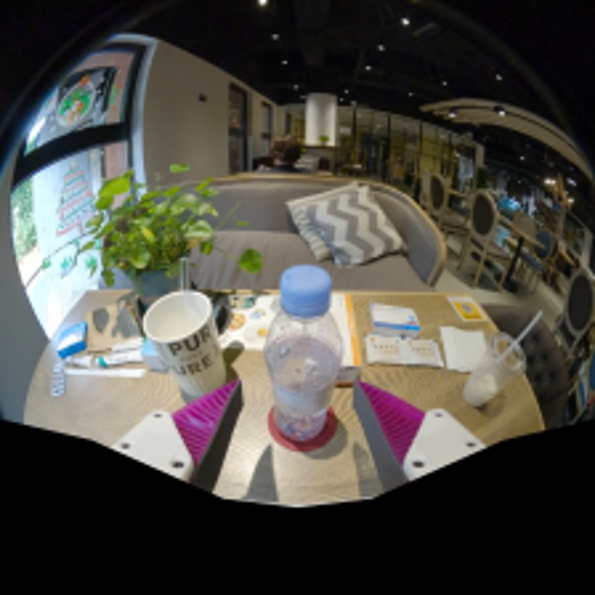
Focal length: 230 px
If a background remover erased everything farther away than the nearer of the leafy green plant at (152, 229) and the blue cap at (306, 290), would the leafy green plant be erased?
yes
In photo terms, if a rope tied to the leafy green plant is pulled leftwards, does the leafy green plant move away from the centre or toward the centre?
away from the centre
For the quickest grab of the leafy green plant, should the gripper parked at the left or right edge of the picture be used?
left
